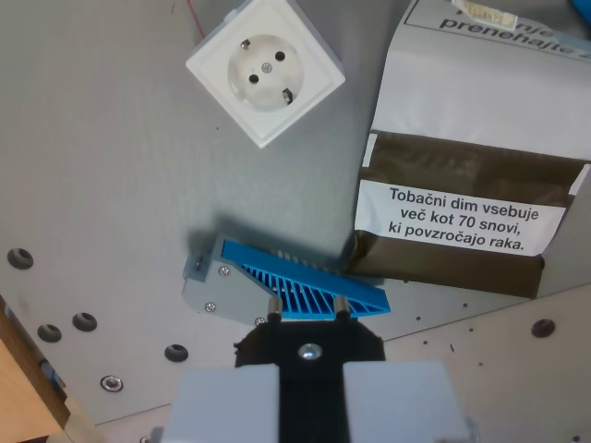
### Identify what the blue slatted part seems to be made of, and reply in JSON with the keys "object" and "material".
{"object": "blue slatted part", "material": "plastic"}

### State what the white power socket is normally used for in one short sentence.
It is used to plug electrical devices into the mains supply.

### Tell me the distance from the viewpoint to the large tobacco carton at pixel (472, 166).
366 millimetres

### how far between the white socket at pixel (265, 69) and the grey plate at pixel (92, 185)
147 millimetres

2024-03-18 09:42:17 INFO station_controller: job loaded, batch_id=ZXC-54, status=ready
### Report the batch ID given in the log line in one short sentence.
The batch ID is ZXC-54.

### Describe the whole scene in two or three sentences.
A gripper with two pale fingers reaches in from the bottom of the view over a grey surface with several round holes. A white power socket sits near the top, and a brown and grey package with printed warning text lies on the right. A blue slatted part attached to a grey piece is just beyond the gripper.

